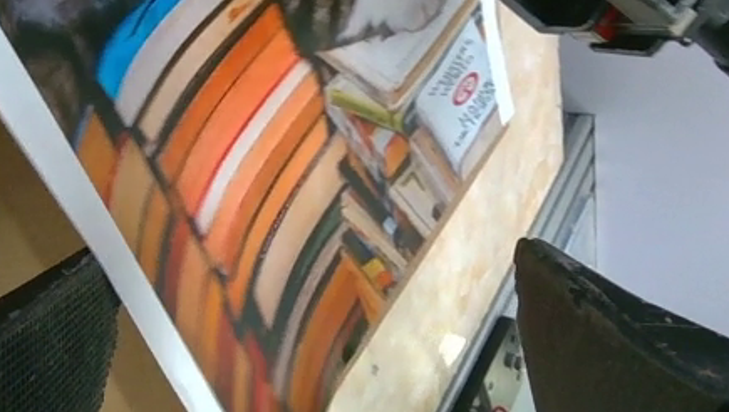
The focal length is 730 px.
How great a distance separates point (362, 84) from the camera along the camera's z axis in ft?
0.923

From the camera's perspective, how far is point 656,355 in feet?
0.295

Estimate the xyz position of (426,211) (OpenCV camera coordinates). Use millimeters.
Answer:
(30, 2, 359)

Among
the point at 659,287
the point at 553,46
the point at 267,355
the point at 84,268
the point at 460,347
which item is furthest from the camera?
the point at 659,287

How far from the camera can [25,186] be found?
0.525 ft

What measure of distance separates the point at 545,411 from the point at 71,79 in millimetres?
124

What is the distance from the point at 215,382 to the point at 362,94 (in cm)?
12.1

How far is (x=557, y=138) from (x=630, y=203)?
0.518ft

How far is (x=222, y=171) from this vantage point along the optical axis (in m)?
0.218

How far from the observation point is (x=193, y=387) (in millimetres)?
224

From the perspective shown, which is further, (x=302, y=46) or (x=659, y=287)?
(x=659, y=287)

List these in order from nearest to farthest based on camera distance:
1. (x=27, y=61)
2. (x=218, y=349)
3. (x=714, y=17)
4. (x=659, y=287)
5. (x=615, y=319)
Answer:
(x=615, y=319)
(x=27, y=61)
(x=714, y=17)
(x=218, y=349)
(x=659, y=287)

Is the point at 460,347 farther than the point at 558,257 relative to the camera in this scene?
Yes

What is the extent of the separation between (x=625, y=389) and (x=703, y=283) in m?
0.646

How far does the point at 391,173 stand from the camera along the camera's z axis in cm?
31.7

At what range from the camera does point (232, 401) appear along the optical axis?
244mm

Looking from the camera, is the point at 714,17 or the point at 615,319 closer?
the point at 615,319

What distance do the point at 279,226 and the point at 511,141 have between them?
0.801 feet

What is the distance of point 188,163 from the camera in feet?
0.671

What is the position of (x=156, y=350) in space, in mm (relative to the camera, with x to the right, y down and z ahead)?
(-60, 41, 206)

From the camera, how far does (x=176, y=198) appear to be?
0.664 ft

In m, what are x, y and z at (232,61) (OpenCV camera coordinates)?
(-0.040, -0.043, 0.212)

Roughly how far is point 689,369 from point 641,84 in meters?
0.540
